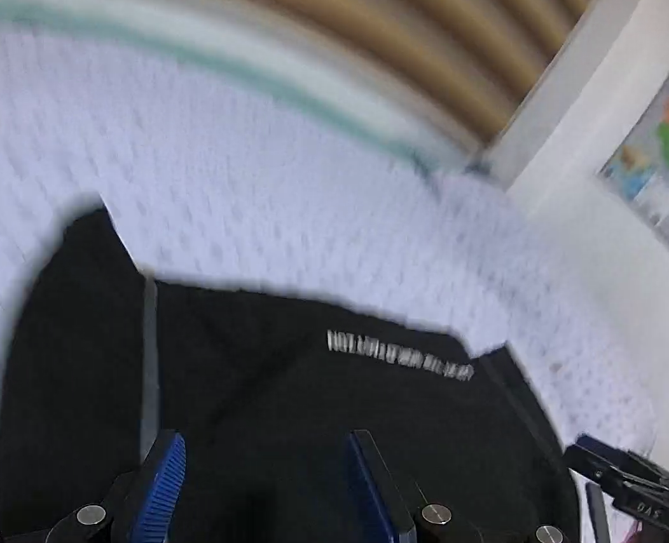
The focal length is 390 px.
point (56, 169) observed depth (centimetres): 33
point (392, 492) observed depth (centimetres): 8
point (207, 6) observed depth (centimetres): 68
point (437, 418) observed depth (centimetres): 26
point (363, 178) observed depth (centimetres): 73
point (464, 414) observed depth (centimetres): 28
